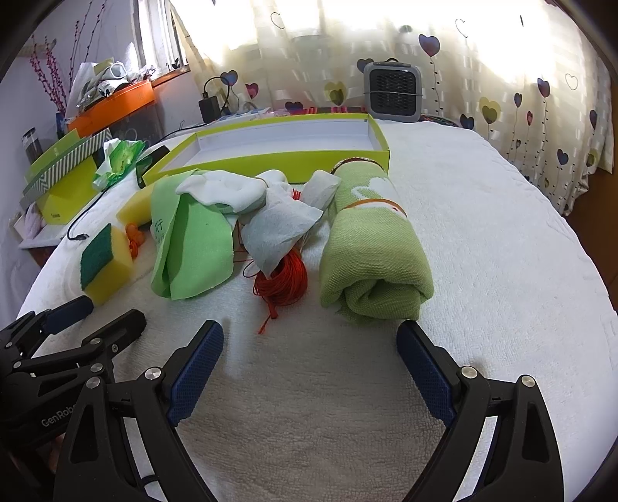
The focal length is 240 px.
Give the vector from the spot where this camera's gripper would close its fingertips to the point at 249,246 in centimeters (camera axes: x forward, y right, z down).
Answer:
(0.4, -3.4, -4.3)

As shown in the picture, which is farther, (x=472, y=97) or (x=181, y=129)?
(x=181, y=129)

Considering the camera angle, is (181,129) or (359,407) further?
(181,129)

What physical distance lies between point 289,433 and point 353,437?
2.8cm

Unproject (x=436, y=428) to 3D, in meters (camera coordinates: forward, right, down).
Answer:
(0.074, 0.058, 0.076)

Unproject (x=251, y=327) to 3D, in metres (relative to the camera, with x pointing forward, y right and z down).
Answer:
(0.123, -0.030, 0.037)

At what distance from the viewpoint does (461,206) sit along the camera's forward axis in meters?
0.180

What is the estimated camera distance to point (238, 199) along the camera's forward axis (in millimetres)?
129

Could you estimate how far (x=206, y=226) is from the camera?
0.422 feet

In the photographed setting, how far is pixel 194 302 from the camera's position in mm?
138

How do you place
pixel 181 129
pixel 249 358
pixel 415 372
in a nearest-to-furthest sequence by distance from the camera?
pixel 415 372 < pixel 249 358 < pixel 181 129

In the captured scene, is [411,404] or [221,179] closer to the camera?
[411,404]

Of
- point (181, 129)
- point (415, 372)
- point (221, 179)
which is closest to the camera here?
point (415, 372)

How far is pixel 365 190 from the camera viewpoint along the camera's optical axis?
130mm

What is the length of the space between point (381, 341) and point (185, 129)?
651mm

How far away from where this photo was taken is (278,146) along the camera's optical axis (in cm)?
29.0

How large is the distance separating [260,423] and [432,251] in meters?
0.146

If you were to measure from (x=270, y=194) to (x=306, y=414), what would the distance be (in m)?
0.122

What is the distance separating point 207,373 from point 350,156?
7.54 inches

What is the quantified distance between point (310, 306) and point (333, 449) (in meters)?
0.076

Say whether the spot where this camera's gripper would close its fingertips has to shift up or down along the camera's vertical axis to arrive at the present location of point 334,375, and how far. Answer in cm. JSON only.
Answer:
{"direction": "down", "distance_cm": 1.8}

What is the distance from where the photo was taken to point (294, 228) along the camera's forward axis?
0.118 m

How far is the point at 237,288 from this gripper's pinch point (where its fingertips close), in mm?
50

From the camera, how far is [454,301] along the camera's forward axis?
11.9cm

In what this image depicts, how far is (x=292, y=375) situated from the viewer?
0.338ft

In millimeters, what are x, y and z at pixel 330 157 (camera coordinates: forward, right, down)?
(195, 20, -89)

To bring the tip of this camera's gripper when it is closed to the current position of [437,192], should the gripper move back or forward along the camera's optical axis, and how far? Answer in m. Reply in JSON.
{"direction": "forward", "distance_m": 0.068}
